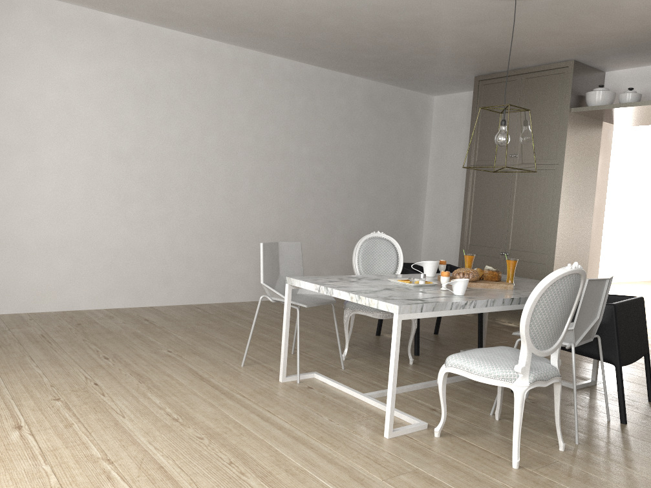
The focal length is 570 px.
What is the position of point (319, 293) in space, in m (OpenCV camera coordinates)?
(-0.04, 0.31, 3.54)

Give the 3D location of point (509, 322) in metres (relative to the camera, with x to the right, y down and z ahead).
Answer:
(1.73, 0.74, 5.40)

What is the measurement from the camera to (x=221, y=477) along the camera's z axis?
202 centimetres

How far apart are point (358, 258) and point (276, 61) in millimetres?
2478

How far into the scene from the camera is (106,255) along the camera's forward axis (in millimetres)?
4710

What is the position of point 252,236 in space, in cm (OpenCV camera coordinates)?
(-70, -7, 552)

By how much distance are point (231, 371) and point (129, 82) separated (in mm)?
2713

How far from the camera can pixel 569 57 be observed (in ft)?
15.8

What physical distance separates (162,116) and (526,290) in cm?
329

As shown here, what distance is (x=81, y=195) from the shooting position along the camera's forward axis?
455cm

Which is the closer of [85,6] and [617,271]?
[85,6]

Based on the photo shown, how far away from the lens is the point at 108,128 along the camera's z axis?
462cm

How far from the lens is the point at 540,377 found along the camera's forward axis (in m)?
2.33

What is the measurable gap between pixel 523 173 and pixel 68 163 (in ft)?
12.9

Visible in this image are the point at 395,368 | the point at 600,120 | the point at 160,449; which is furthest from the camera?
the point at 600,120

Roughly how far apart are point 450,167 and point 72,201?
408 centimetres

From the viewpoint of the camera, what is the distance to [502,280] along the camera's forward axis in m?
3.69

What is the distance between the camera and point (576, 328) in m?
2.65

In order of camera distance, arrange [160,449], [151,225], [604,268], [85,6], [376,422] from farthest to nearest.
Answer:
1. [604,268]
2. [151,225]
3. [85,6]
4. [376,422]
5. [160,449]

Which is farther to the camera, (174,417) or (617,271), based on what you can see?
(617,271)

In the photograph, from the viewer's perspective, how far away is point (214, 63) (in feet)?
16.8

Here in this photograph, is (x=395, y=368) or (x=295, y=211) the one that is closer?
(x=395, y=368)

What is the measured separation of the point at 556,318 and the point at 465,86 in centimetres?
443
